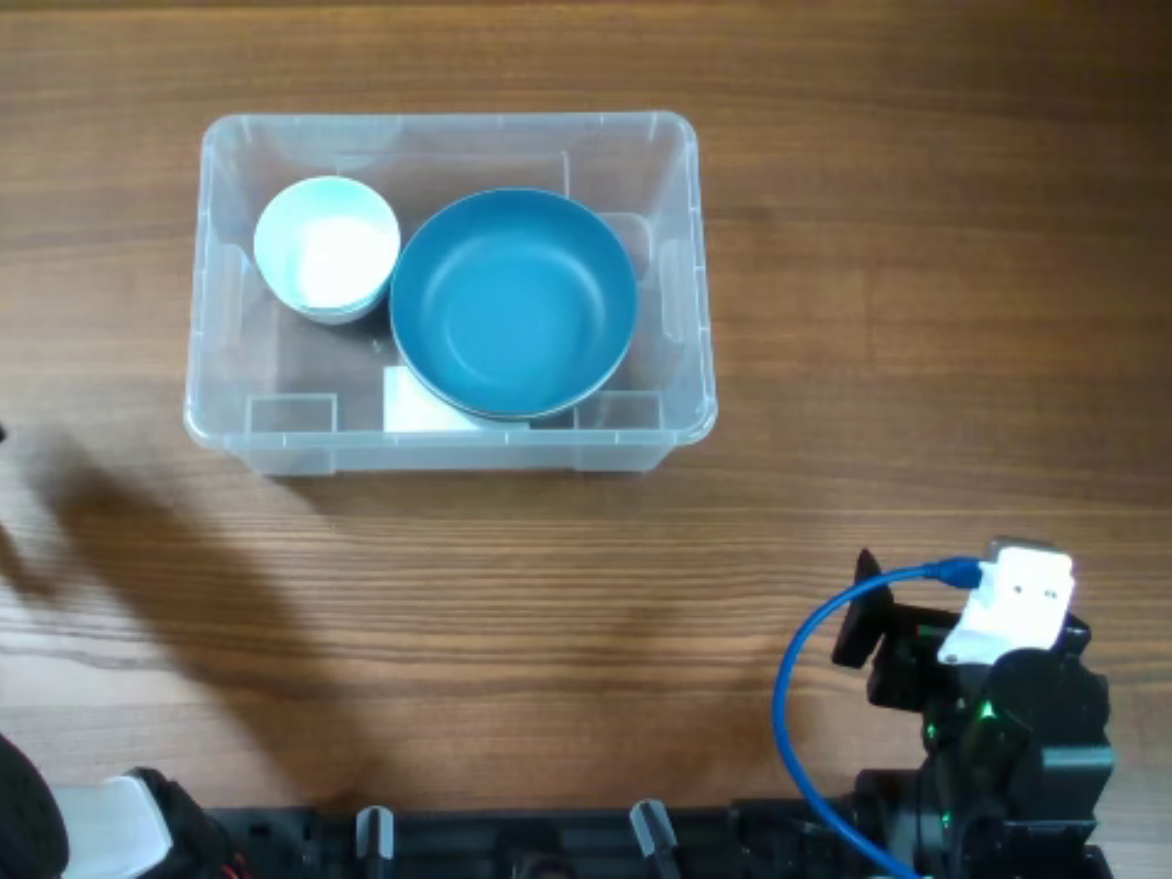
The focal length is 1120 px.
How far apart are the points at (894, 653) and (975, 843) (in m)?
0.125
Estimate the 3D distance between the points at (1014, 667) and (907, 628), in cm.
10.2
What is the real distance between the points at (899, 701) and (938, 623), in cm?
6.1
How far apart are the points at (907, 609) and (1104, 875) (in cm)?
17.5
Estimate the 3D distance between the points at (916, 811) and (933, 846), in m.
0.021
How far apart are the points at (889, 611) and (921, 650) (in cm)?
2.9
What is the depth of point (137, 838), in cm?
64.7
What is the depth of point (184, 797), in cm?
72.7
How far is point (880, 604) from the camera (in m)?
0.677
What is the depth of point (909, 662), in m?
0.672
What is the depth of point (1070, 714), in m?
0.541
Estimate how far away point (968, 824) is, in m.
0.592
